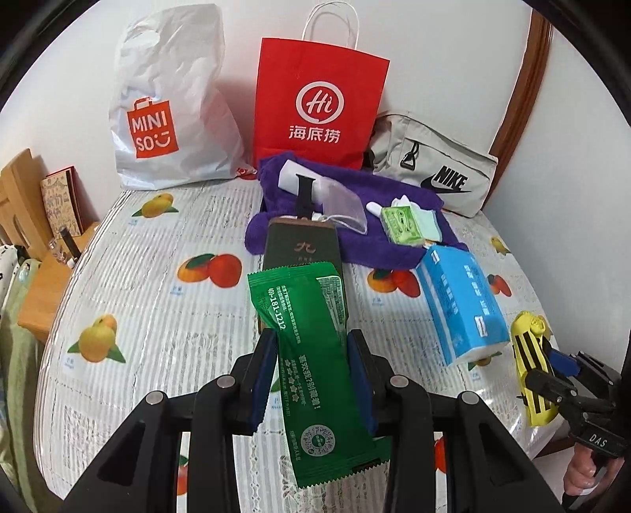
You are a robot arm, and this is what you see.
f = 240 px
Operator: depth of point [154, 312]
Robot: 23.1 cm
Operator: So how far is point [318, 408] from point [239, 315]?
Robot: 17.4 cm
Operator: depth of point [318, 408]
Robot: 10.1 cm
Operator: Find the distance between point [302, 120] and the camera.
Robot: 37.6 cm
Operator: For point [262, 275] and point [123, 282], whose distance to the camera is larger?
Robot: point [123, 282]
